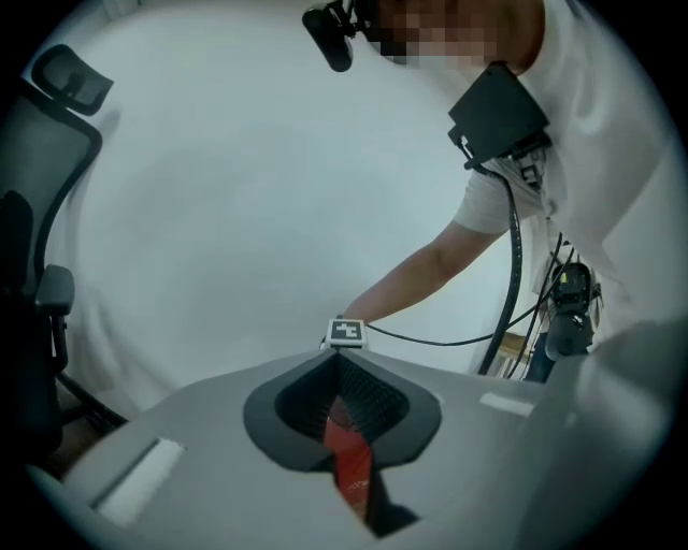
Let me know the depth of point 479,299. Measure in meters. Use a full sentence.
The camera is separated from point 479,299 by 0.703 meters.
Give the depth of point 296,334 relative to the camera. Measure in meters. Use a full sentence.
Relative to the camera, point 296,334 sits at a depth of 0.367 meters.
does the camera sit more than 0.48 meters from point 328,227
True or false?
False
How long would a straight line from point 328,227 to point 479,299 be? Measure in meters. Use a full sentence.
Measured point to point, point 328,227 and point 479,299 are 0.860 meters apart.
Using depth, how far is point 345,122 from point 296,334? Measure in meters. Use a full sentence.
A straight line from point 345,122 to point 296,334 would be 0.600 meters long.
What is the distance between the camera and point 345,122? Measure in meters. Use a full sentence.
Looking through the camera, point 345,122 is about 0.374 meters away.
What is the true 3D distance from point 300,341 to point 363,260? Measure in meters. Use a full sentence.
The straight-line distance between point 300,341 and point 363,260 is 0.259 meters.
